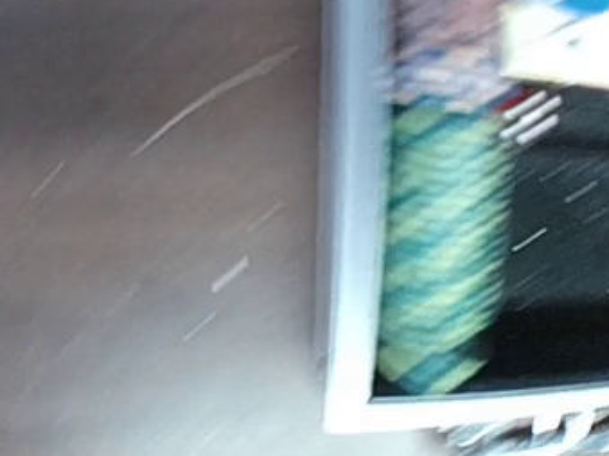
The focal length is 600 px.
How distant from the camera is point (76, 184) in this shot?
197 millimetres

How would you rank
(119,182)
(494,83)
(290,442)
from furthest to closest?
(290,442), (119,182), (494,83)

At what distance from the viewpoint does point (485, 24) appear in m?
0.173

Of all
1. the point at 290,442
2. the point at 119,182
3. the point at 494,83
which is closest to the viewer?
the point at 494,83

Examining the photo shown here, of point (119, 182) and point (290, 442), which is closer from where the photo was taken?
point (119, 182)

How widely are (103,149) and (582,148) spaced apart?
17.9 centimetres

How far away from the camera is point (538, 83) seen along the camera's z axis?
0.664ft

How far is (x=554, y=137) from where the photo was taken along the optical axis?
0.705 feet

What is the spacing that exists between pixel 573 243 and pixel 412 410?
0.097 m

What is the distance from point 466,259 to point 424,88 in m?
0.053

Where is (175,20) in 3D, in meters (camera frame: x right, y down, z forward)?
(-0.044, -0.071, 0.196)

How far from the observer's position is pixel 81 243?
20.0 centimetres

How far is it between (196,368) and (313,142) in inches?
3.59

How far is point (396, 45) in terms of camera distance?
17.4 centimetres

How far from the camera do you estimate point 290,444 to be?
0.223 meters

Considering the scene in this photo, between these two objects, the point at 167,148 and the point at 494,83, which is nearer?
the point at 494,83

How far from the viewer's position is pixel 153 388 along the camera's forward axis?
0.211 m

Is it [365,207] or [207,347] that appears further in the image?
[207,347]

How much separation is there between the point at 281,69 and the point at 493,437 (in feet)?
0.554

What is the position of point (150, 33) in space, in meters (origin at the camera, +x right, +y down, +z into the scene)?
(-0.053, -0.067, 0.196)

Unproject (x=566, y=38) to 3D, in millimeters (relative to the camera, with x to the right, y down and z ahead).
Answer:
(95, -66, 196)

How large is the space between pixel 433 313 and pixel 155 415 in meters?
0.108

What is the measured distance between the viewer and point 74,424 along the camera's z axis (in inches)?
8.16
